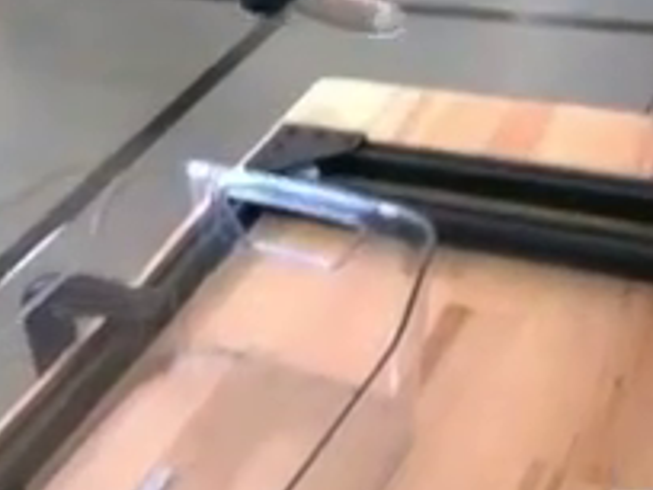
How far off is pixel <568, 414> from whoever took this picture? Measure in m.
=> Close to 0.497 m.
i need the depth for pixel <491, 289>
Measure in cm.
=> I'd estimate 57.8 cm.
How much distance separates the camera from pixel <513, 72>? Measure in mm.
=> Looks like 2682 mm.
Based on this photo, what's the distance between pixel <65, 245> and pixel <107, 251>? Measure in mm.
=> Best guess: 100 mm.
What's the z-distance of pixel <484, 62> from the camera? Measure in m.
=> The camera is 2.729 m from pixel <484, 62>.
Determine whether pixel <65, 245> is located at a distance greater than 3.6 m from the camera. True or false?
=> false
